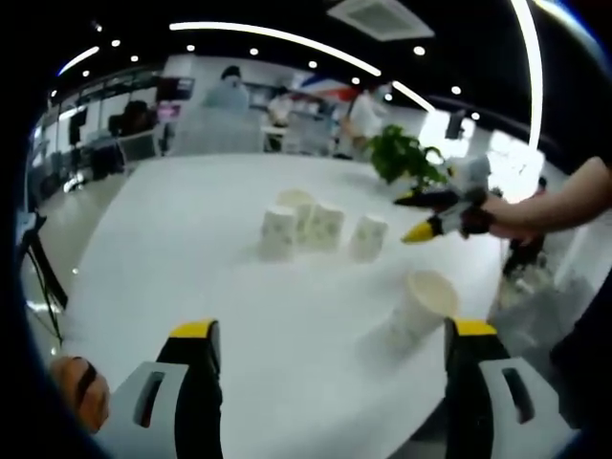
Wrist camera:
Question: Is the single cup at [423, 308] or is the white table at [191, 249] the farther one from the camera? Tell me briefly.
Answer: The white table is deeper.

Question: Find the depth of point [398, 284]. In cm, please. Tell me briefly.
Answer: Estimated at 35 cm.

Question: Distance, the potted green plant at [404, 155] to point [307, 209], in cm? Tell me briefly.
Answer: They're about 55 cm apart.

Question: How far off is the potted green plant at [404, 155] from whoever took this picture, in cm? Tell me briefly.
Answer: I'd say 70 cm.

